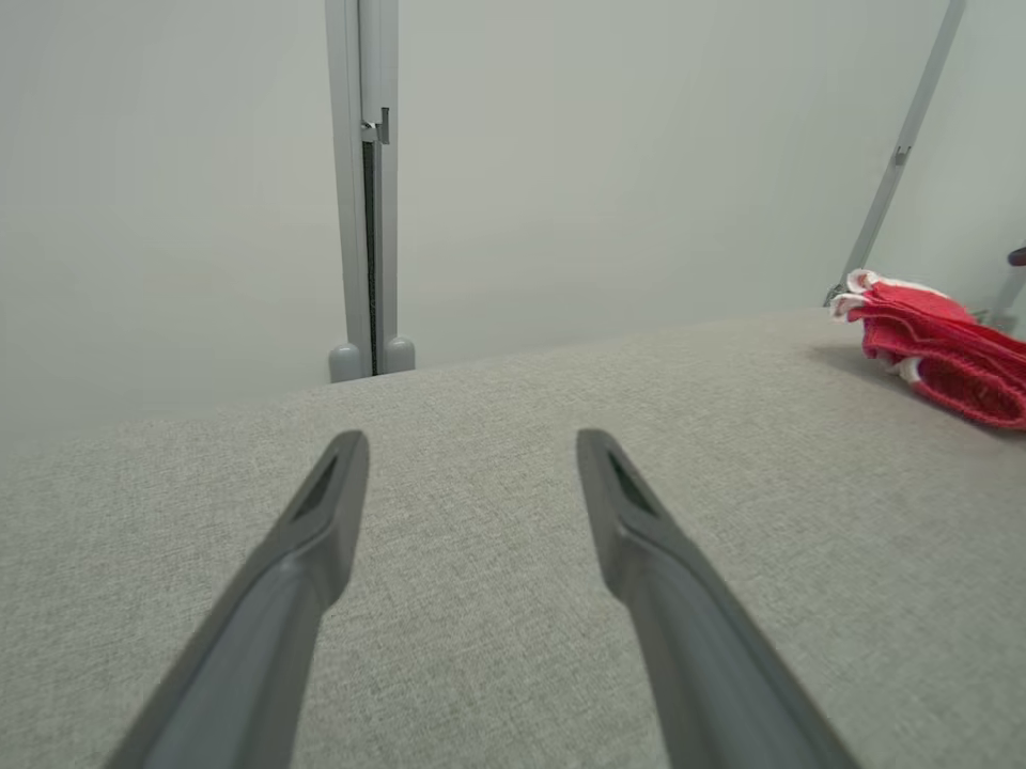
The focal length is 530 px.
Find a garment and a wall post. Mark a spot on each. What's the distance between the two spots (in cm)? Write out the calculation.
Garment: pixel (977, 364), depth ≈ 31.7 cm
Wall post: pixel (368, 215), depth ≈ 60.8 cm
Difference in the image plane ≈ 47.3 cm
Depth difference = 60.8 - 31.7 = 29.1 cm
Total distance = sqrt(difference in the image plane^2 + depth difference^2) = sqrt(47.3^2 + 29.1^2) = 55.5 cm
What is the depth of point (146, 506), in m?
0.22
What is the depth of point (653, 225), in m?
0.78
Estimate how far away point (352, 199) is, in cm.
57.6
